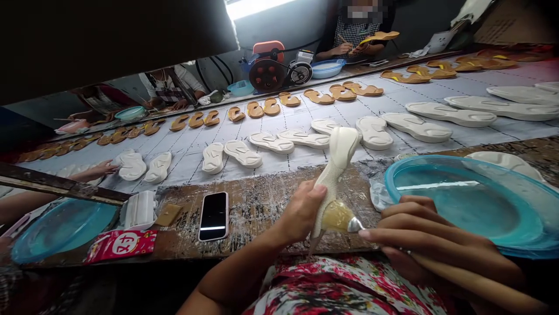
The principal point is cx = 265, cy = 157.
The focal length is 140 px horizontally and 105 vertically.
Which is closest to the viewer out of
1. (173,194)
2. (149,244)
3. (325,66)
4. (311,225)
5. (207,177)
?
(311,225)

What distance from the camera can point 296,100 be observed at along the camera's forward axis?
0.859 meters

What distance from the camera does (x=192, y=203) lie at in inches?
17.40

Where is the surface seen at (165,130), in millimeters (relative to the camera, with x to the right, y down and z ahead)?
(-688, -251, 960)

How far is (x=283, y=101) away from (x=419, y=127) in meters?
0.668

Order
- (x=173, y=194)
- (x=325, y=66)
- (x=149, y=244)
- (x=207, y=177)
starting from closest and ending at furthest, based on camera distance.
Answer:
(x=149, y=244) < (x=173, y=194) < (x=207, y=177) < (x=325, y=66)

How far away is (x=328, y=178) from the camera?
0.179 meters

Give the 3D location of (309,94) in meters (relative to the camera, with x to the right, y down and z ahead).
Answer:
(0.276, -0.529, 0.881)

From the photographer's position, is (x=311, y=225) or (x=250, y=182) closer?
(x=311, y=225)

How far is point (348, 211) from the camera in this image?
0.155 metres

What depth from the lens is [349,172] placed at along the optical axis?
0.399 metres

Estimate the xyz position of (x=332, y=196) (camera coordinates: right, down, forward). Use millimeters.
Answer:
(83, 64, 173)

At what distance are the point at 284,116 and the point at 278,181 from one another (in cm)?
52.2

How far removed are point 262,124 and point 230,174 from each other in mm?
407

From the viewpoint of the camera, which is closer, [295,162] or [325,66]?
[295,162]

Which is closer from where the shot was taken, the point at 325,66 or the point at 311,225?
the point at 311,225

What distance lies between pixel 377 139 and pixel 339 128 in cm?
39.2

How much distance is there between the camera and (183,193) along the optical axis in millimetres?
476

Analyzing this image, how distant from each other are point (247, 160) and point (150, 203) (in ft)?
1.214

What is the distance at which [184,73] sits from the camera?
1117mm

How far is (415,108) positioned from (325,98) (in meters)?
0.396

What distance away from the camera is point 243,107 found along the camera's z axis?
3.112 ft

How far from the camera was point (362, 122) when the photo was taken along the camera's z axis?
570mm
